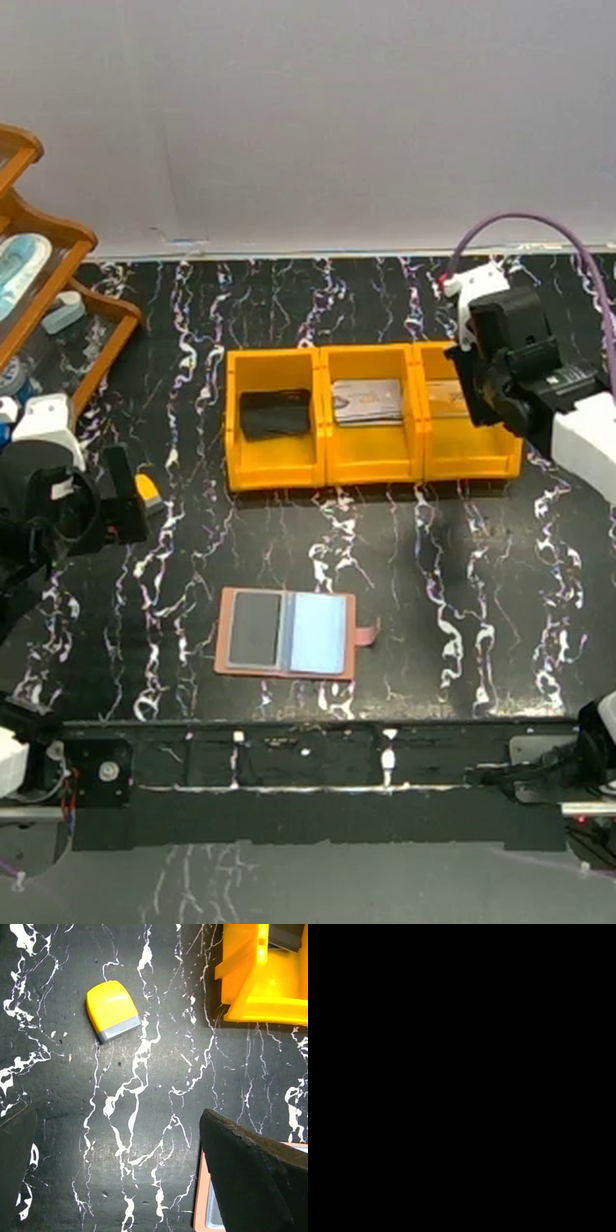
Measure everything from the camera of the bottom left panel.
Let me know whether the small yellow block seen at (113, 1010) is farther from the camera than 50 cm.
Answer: No.
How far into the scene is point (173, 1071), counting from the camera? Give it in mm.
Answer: Approx. 305 mm.
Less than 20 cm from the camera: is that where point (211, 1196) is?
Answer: No.
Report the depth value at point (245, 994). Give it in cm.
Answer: Approx. 27.1 cm.
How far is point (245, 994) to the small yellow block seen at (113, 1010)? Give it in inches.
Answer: Approx. 4.9 in.
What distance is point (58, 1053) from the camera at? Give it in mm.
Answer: Approx. 269 mm.
